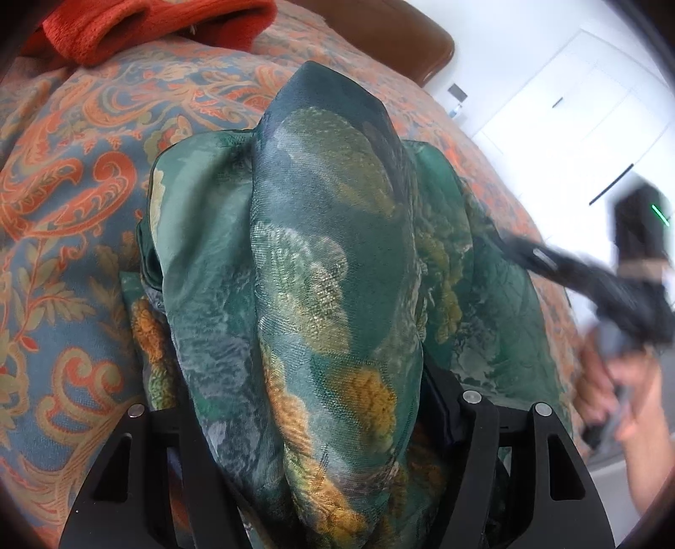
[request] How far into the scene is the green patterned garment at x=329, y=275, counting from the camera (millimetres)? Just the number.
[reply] 56
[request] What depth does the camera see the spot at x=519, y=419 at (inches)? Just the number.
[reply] 2.4
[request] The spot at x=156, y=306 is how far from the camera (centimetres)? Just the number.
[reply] 8.7
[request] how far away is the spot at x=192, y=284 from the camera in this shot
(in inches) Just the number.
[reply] 2.5
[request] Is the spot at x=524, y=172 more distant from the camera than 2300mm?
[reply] no
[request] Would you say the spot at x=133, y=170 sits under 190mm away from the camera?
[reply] yes
